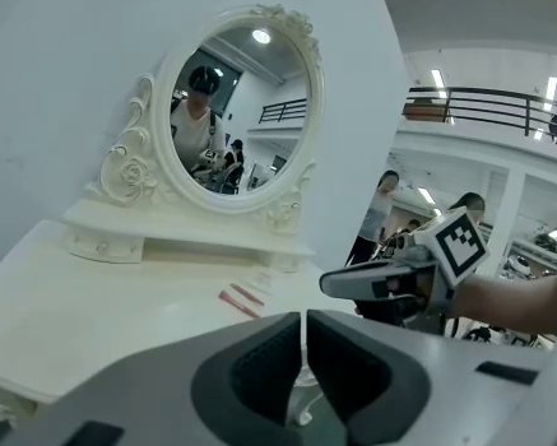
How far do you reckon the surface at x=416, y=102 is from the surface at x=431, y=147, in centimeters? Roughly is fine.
about 118 cm
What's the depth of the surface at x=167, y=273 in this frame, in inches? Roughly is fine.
about 17 in
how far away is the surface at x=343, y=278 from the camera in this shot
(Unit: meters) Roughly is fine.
about 0.20 m
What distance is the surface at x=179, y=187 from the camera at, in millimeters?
about 501 mm
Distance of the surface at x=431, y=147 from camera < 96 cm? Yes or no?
no
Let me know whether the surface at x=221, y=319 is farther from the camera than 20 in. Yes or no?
no
